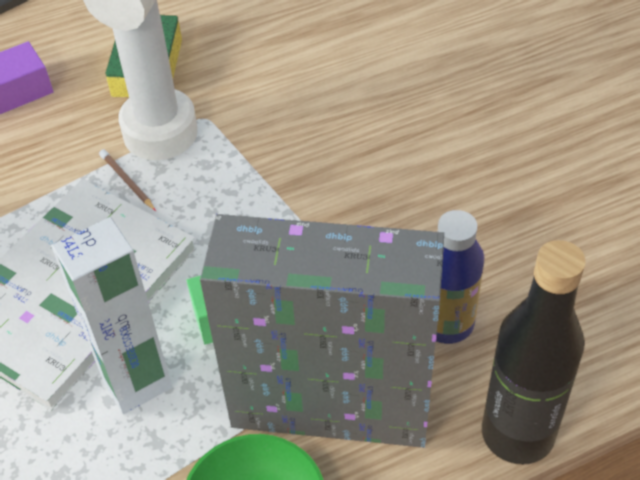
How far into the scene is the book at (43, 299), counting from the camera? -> 36.1 inches
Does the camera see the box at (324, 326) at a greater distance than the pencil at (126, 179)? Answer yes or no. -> no
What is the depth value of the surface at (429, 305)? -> 26.6 inches
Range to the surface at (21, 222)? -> 39.1 inches
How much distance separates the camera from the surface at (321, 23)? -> 45.6 inches
